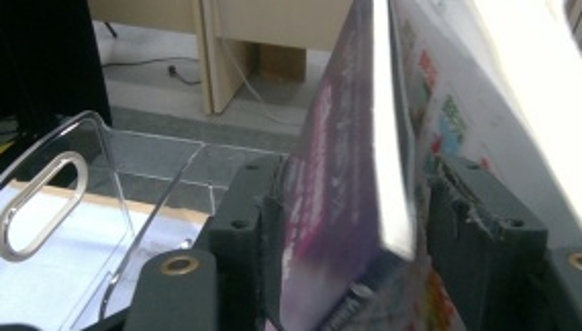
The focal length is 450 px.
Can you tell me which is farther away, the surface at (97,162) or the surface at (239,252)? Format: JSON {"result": "surface at (97,162)"}
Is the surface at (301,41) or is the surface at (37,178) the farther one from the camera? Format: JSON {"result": "surface at (301,41)"}
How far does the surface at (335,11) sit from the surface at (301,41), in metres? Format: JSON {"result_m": 0.17}
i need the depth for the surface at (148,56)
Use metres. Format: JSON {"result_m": 2.16}
